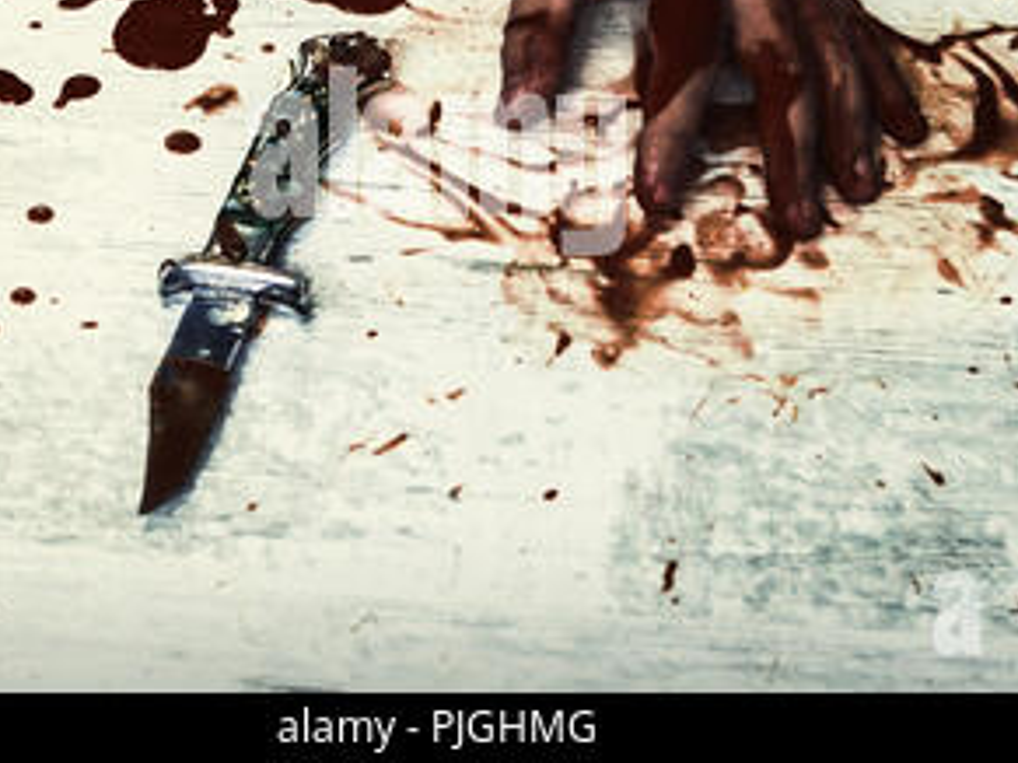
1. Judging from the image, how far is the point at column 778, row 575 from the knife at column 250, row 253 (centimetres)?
About 26.0 centimetres apart.
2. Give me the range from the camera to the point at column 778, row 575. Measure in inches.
It's roughly 32.8 inches from the lens.
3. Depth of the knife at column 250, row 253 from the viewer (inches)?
About 35.5 inches.
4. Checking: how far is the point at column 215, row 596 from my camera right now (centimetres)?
Somewhere near 82.2 centimetres.
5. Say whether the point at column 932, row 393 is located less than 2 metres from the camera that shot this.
Yep
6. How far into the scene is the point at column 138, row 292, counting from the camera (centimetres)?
Close to 89.4 centimetres.
